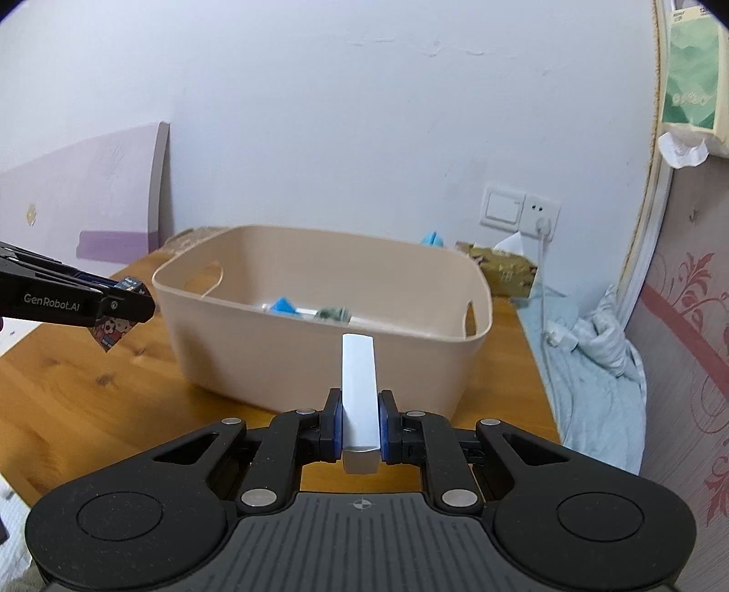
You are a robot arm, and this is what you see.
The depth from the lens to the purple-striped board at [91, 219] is 74.0 cm.
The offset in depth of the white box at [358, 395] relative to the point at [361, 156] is -53.3 cm.
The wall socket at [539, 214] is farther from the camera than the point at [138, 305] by 47.1 cm.
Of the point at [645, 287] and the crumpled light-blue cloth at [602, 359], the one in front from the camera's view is the crumpled light-blue cloth at [602, 359].
